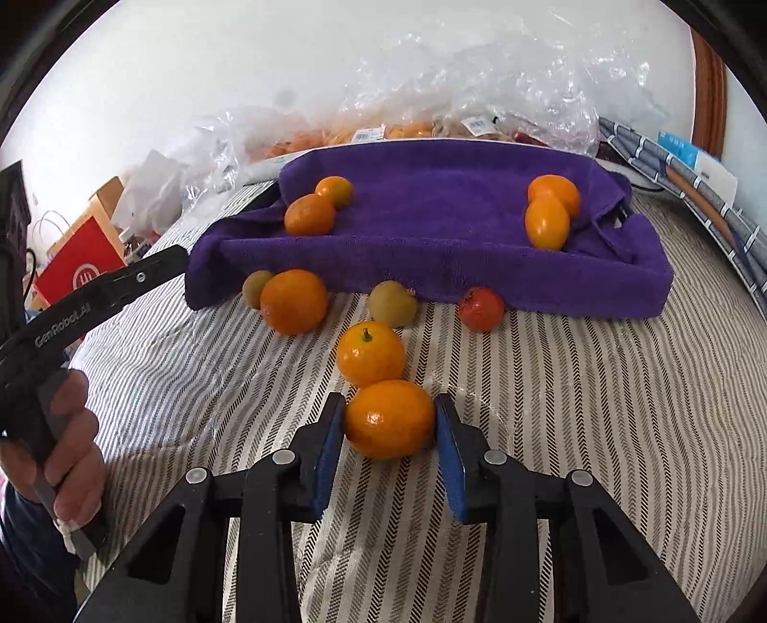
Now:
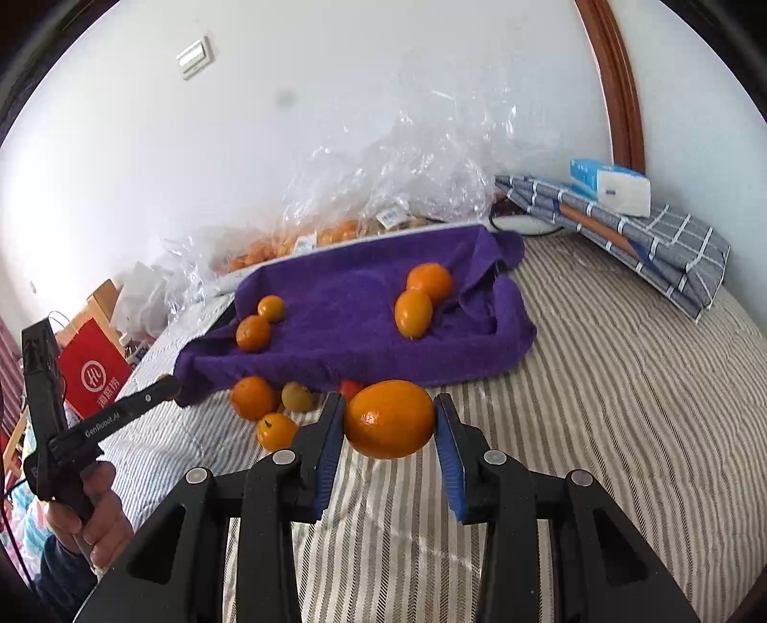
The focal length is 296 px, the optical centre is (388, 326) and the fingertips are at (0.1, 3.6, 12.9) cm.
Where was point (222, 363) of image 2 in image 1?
[263, 248]
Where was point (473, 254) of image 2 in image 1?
[590, 183]
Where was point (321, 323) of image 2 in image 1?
[405, 217]
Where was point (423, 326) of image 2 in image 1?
[563, 238]
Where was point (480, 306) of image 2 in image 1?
[613, 236]
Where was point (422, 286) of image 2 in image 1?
[556, 197]
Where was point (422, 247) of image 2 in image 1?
[526, 161]
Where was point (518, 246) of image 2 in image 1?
[629, 192]
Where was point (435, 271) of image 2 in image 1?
[568, 186]
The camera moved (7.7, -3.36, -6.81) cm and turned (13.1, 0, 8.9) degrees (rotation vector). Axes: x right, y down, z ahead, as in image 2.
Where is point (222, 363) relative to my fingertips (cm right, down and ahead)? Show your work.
Match in image 1: (263, 248)
Lens distortion: too large to triangulate
Depth: about 25.2 cm
Right of the camera: about -16.0 cm
Down from the camera: about 3.6 cm
Offset = (right, down, depth) - fingertips = (-16.0, 3.6, 25.2) - (0.1, 3.6, 12.9) = (-16.1, 0.0, 12.3) cm
If I closed now, would that point be between the fingertips? no
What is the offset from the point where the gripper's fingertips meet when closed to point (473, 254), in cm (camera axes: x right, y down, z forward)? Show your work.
Match in image 1: (590, 183)
Lens distortion: too large to triangulate
Depth: about 29.8 cm
Right of the camera: about 9.0 cm
Down from the camera: about -7.7 cm
Offset = (right, down, depth) - fingertips = (9.0, -7.7, 29.8) - (0.1, 3.6, 12.9) = (8.9, -11.3, 16.9) cm
If I closed now, would that point be between the fingertips? no
